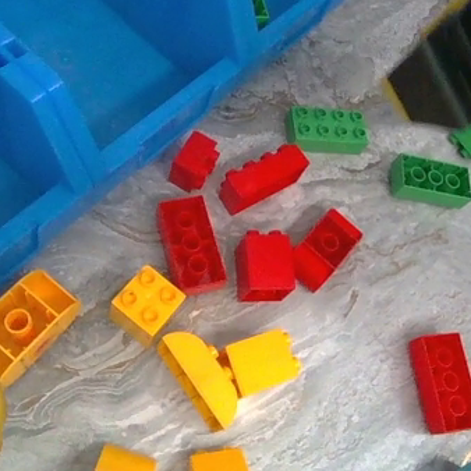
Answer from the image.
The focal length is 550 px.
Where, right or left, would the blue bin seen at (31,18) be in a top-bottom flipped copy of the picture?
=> left
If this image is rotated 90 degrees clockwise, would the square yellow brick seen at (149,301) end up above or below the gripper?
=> above
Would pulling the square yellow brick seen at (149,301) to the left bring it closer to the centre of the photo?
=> no
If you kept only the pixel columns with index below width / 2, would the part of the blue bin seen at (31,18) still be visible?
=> yes
